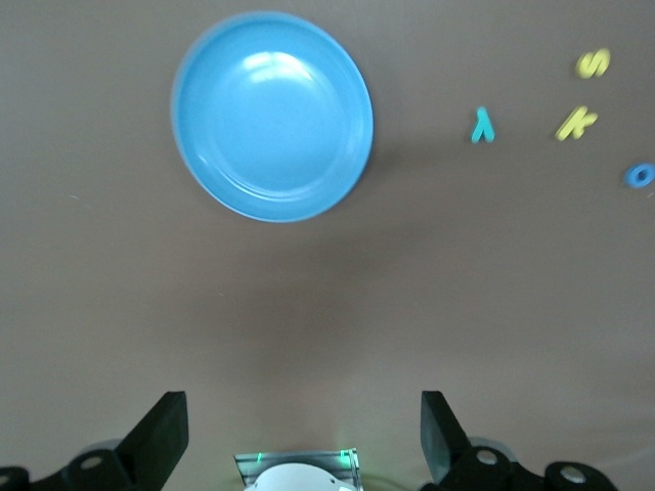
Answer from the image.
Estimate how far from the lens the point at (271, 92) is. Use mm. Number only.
395
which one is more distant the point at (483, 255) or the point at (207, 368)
point at (207, 368)
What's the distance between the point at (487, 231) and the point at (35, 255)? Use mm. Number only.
551
